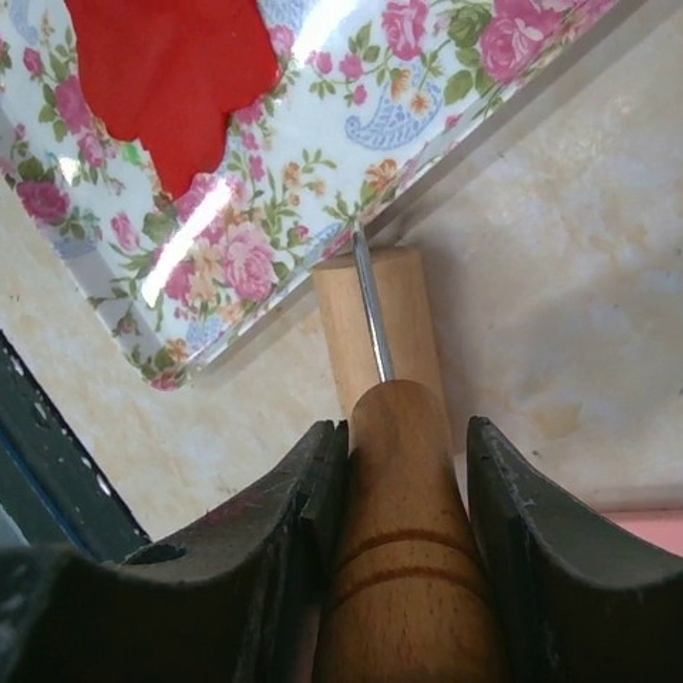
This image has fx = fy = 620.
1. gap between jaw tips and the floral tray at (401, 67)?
The distance separating the floral tray at (401, 67) from the fingertips is 13.4 centimeters.
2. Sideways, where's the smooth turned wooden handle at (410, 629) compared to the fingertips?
Seen from the wrist camera, the smooth turned wooden handle at (410, 629) is offset from the fingertips by 0.2 centimeters right.
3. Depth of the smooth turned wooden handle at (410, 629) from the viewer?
The smooth turned wooden handle at (410, 629) lies at roughly 8.3 centimeters from the camera.
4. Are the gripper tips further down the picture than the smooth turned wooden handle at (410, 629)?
No.
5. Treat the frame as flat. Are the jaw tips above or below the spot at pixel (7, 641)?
The jaw tips appear above the spot at pixel (7, 641) in the frame.
